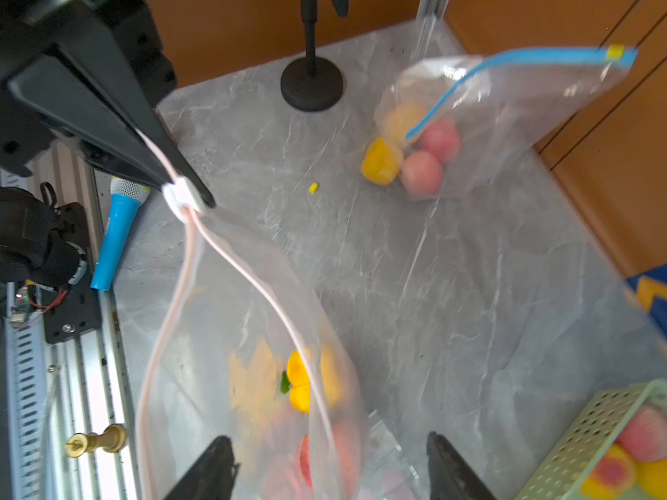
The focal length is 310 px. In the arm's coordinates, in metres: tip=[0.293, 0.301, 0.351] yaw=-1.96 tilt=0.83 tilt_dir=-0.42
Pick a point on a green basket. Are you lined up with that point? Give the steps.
Green basket: at (571, 466)
Spot straight below the gripper: (323, 415)
Gap right in the image ≈ 0.272 m
Gap up in the image ≈ -0.044 m
Image right, in the arm's axes = (cos(yaw), sin(yaw)) = (cos(-1.96), sin(-1.96)) = (-0.379, -0.925)
Image up, in the arm's axes = (-sin(yaw), cos(yaw)) = (0.925, -0.379)
Move = gap right × image right + gap up × image up = 0.272 × (-0.379, -0.925) + (-0.044) × (0.925, -0.379) = (-0.144, -0.235) m
Goal = tip + move = (0.293, 0.301) + (-0.144, -0.235) = (0.149, 0.066) m
Length of the move = √((-0.144)² + (-0.235)²) = 0.276 m
Lined up (within 0.02 m)? 0.276 ≥ 0.02, so no
